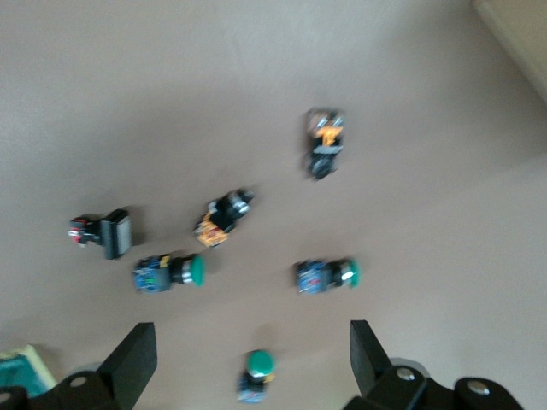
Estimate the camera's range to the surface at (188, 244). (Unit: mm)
It's roughly 411mm from the lens.
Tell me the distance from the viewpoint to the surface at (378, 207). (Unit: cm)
The camera is 42cm from the surface at (378, 207).
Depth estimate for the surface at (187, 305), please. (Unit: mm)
Looks like 445mm.
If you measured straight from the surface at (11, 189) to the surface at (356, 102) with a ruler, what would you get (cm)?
Best guess: 39cm.
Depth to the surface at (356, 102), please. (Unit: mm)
It's roughly 372mm from the lens.
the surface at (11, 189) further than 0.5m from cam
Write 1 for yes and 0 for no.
0
